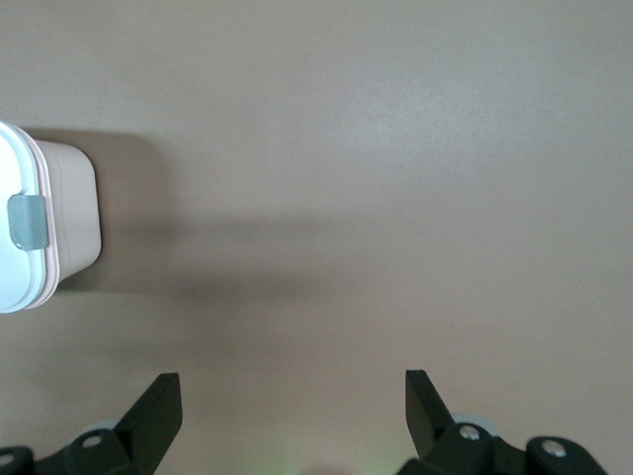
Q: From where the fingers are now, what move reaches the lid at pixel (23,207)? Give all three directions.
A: It needs 29.8 centimeters to the left, 6.5 centimeters up and 24.6 centimeters forward.
